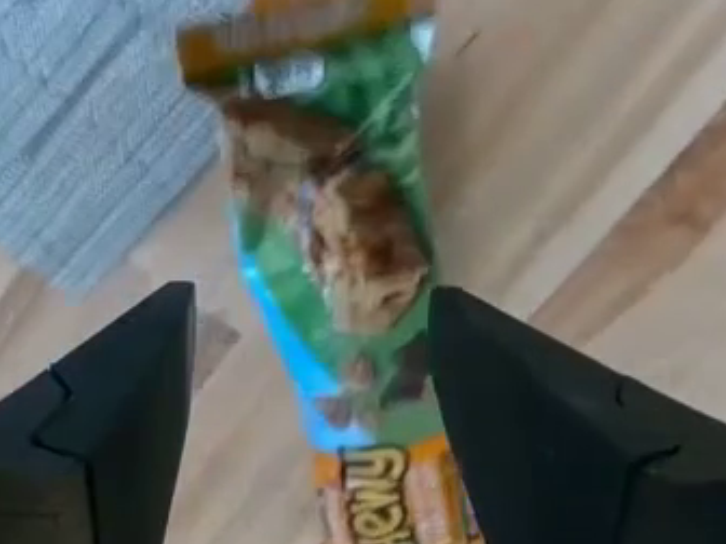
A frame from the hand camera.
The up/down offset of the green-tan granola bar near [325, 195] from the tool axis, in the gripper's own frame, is two centimetres up.
